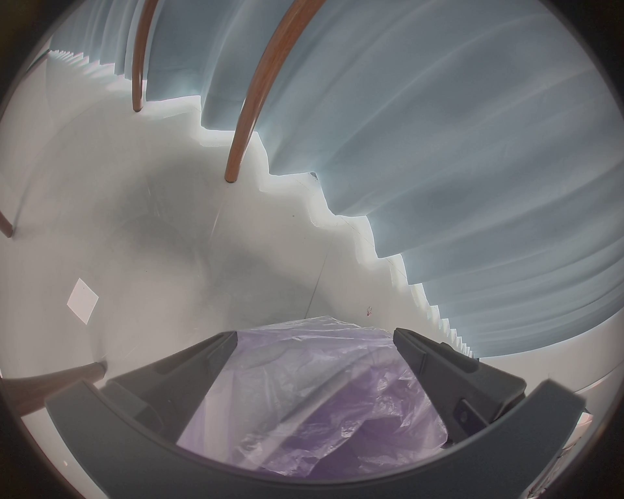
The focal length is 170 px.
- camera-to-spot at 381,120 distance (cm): 27
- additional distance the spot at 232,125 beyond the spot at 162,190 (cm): 8
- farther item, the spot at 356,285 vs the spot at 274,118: spot at 356,285
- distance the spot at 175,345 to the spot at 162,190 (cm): 28
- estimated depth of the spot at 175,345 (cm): 20
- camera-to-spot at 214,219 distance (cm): 29
